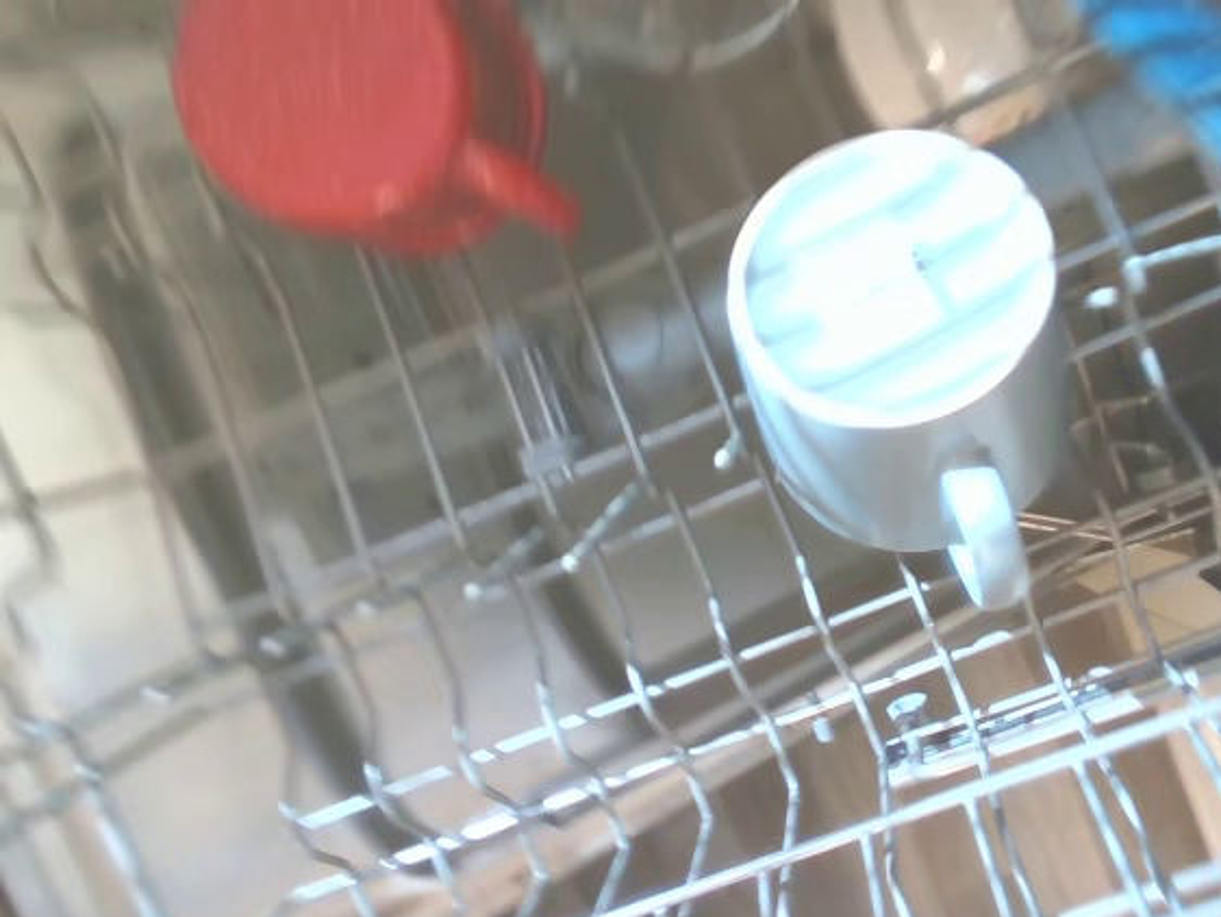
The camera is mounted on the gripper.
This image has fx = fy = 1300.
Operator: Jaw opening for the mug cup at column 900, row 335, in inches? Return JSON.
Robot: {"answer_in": 3.0}
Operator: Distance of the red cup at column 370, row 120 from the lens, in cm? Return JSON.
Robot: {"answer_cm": 34.4}
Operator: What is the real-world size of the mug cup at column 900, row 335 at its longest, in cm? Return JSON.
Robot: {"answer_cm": 11.0}
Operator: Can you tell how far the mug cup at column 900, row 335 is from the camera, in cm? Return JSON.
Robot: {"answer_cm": 30.5}
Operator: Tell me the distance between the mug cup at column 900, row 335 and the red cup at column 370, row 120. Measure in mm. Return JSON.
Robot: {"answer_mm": 153}
